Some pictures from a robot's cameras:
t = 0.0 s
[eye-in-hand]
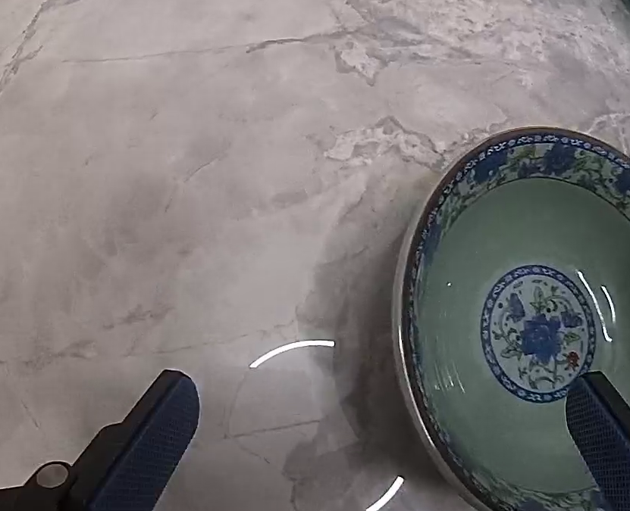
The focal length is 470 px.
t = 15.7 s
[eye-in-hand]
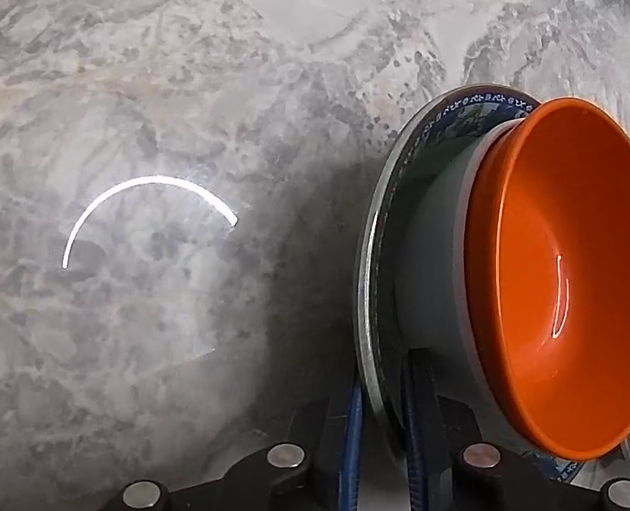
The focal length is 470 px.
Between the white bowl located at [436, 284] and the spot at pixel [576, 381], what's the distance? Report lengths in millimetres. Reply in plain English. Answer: The 3D distance between the white bowl located at [436, 284] and the spot at pixel [576, 381] comes to 85 mm.
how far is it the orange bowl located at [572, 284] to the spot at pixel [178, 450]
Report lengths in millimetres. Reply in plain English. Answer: A string stretched from the orange bowl located at [572, 284] to the spot at pixel [178, 450] would measure 151 mm.
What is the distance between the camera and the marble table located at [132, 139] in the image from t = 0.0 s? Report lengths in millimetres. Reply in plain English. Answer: By my estimate, the marble table located at [132, 139] in the image from t = 0.0 s is 181 mm from the camera.
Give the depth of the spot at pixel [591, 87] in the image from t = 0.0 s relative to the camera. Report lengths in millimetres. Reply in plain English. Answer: The photo places the spot at pixel [591, 87] in the image from t = 0.0 s at a depth of 222 mm.
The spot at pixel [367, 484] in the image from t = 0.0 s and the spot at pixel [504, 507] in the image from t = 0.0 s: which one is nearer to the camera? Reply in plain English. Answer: In the depth comparison of the spot at pixel [367, 484] in the image from t = 0.0 s and the spot at pixel [504, 507] in the image from t = 0.0 s, the closer one is the spot at pixel [504, 507] in the image from t = 0.0 s.
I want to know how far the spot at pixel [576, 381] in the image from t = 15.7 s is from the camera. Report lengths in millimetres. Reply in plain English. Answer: The spot at pixel [576, 381] in the image from t = 15.7 s has a depth from the camera of 145 mm.
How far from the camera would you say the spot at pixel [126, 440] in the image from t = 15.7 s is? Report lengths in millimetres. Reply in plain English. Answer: From the lens, the spot at pixel [126, 440] in the image from t = 15.7 s is about 118 mm away.
